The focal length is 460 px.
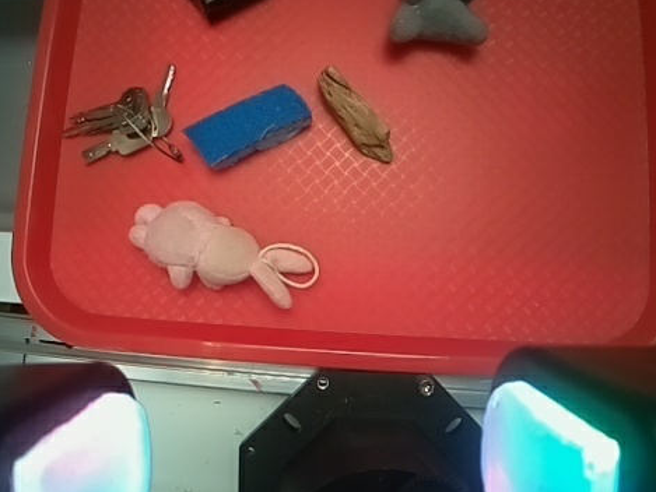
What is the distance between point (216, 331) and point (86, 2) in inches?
9.47

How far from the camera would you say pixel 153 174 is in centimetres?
28.5

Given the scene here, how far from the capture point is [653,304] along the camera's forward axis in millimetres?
289

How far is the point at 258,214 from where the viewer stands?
28.6cm

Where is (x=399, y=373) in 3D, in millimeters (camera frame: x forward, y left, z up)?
(272, -41, -74)

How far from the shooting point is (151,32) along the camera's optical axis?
11.45 inches

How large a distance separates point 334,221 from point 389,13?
14.2 centimetres

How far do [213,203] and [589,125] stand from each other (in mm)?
246

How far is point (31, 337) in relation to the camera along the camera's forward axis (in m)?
0.282

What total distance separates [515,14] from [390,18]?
0.083m

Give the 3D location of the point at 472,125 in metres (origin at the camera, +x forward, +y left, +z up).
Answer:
(0.293, -0.092, 0.077)

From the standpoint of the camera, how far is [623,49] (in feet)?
0.980

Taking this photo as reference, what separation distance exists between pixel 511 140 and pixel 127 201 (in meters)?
0.246

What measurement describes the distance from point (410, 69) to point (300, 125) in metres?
0.083

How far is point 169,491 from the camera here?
28.0 centimetres

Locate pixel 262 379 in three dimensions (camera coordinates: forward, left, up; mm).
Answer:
(283, 40, -82)

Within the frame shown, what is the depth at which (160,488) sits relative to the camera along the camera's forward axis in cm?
27.9

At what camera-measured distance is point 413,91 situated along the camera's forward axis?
0.293m
